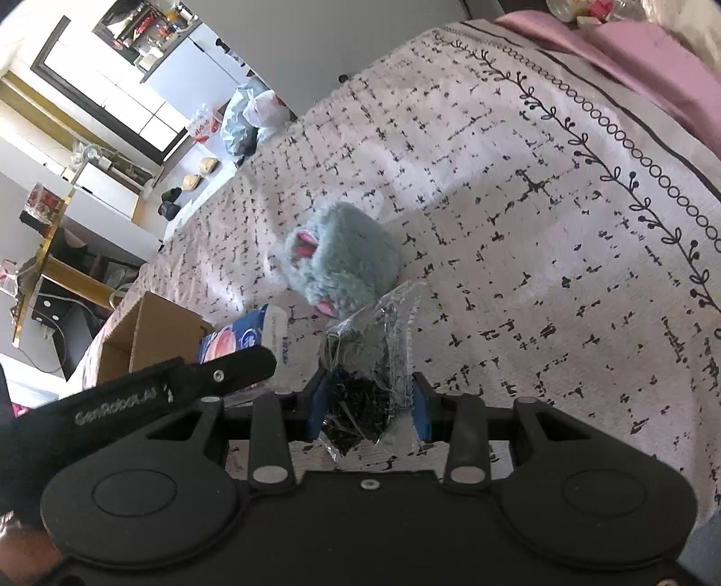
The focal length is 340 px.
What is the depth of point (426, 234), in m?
0.26
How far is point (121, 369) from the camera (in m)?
0.35
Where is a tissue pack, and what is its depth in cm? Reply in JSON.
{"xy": [245, 336], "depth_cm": 18.4}
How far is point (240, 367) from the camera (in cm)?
14.1
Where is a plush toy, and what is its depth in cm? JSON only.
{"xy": [342, 259], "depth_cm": 22.7}
